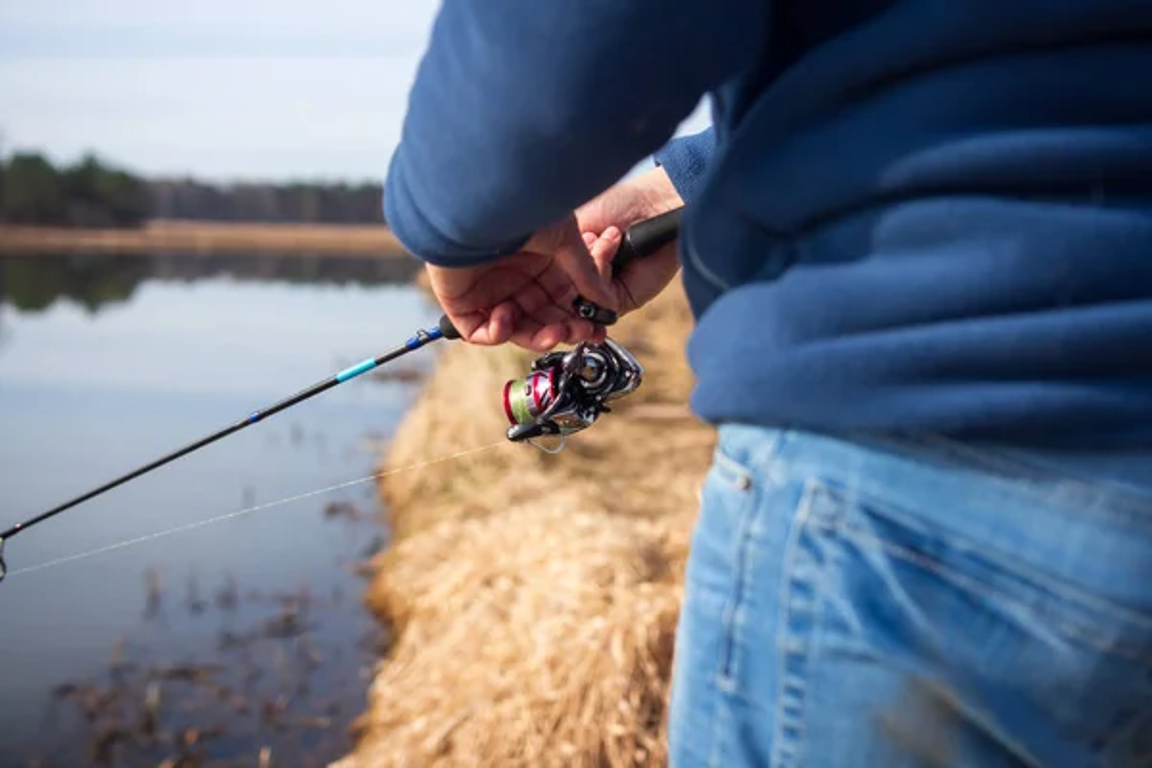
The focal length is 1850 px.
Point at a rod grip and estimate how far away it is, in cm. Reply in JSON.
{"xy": [621, 262], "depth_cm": 144.8}
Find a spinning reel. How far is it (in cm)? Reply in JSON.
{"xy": [569, 390], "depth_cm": 152.5}
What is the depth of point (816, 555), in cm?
98.6
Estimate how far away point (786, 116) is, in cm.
100.8
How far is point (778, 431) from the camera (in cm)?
101.3
